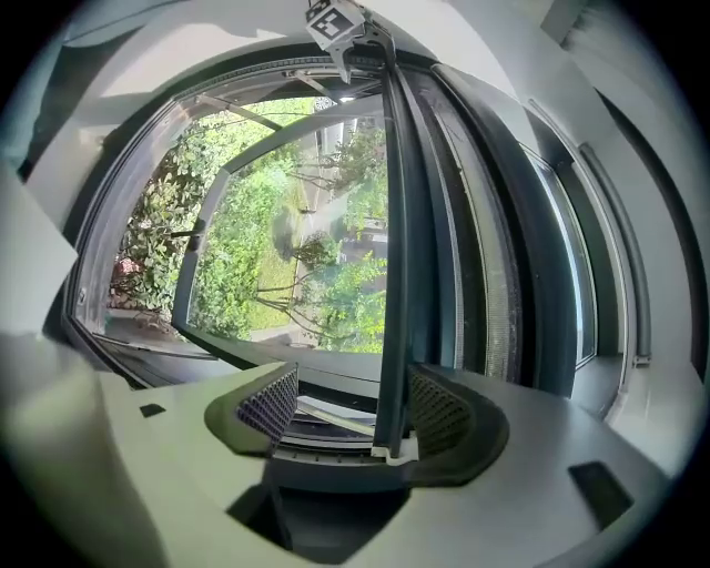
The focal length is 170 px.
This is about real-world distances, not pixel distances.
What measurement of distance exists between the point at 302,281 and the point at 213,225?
1.804 ft

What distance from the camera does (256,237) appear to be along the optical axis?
1.104ft

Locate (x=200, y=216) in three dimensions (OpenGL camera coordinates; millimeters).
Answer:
(-558, 237, -471)

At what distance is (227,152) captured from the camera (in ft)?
2.034

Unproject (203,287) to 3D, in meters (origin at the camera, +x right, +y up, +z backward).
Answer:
(-0.426, -0.018, -0.391)

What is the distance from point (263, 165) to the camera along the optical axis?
0.474 m

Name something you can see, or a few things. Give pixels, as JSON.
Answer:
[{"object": "bar", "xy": [392, 256]}]

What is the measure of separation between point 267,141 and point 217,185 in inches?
11.00

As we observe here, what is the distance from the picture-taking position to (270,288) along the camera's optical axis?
0.876 feet

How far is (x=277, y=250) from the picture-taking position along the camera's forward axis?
0.288m

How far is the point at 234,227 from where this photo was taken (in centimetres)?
40.0

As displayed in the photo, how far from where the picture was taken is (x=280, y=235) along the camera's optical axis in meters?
0.298

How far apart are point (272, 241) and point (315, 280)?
0.153 metres

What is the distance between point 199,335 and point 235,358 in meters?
0.153

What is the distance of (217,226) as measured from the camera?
485mm
